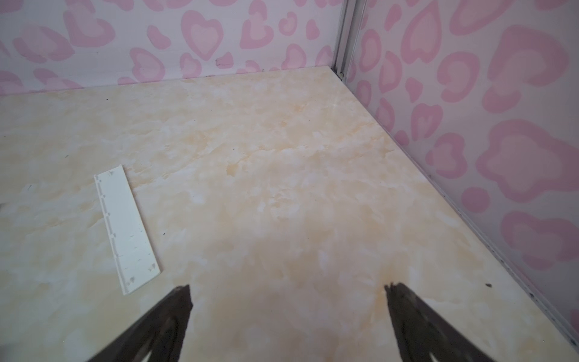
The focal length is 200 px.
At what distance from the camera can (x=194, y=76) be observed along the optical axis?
0.428 m

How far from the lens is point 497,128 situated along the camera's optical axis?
9.60 inches

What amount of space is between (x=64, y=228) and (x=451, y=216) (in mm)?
412

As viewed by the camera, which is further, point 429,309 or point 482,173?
point 482,173

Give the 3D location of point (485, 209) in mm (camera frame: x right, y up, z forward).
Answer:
(265, -34, 270)

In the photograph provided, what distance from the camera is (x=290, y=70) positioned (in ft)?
1.414

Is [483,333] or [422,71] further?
[422,71]

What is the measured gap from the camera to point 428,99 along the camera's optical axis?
1.042ft

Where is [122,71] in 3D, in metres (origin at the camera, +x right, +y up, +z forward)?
(-0.316, 0.198, 0.387)

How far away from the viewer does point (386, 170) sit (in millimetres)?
269

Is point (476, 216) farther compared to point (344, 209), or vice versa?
point (476, 216)

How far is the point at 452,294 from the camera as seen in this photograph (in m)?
0.182

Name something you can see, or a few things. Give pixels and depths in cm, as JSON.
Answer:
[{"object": "long white cover", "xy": [127, 228], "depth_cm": 20.3}]

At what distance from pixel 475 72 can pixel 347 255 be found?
0.271 meters

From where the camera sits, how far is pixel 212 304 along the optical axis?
0.551 ft

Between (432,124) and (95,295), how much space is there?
0.450 meters

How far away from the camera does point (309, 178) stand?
255mm

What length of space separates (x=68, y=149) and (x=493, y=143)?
1.786 ft
